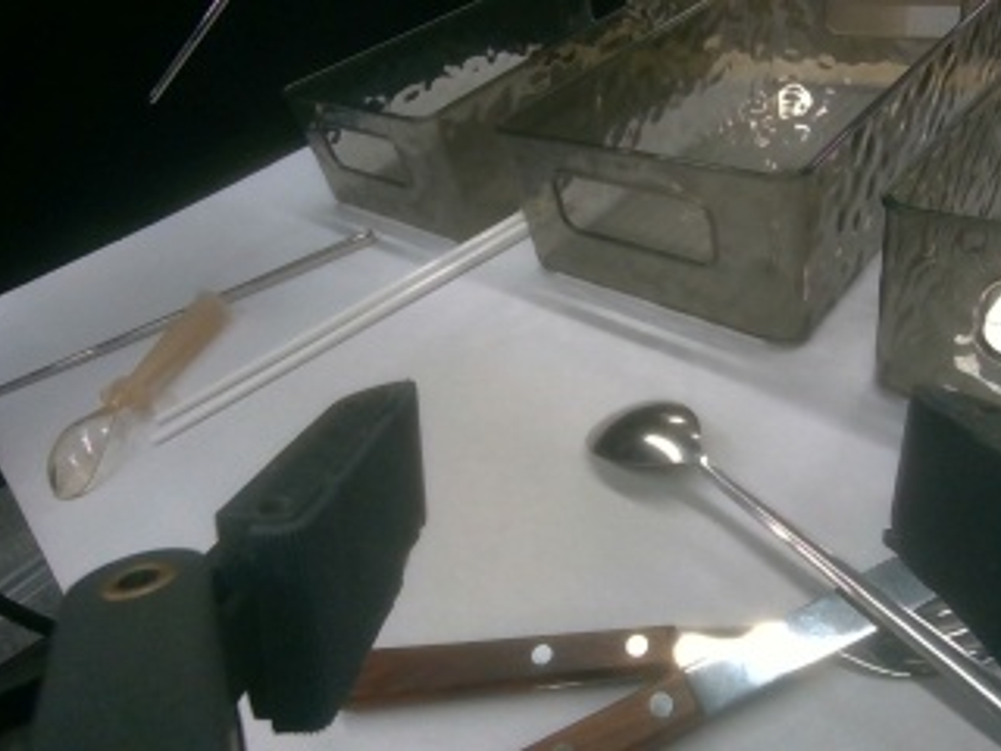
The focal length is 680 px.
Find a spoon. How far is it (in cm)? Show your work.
Position in the image: (82, 452)
Edge pixels: (51, 485), (226, 310)
Apparent span = sqrt((226 - 51)**2 + (485 - 310)**2) = 247 px
Physical span ~ 12.0 cm
Distance = focal length * physical span / apparent span = 680 * 12.0 / 247 = 33.0 cm
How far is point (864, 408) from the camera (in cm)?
24.5
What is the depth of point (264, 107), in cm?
89.7
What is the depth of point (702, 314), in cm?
29.5
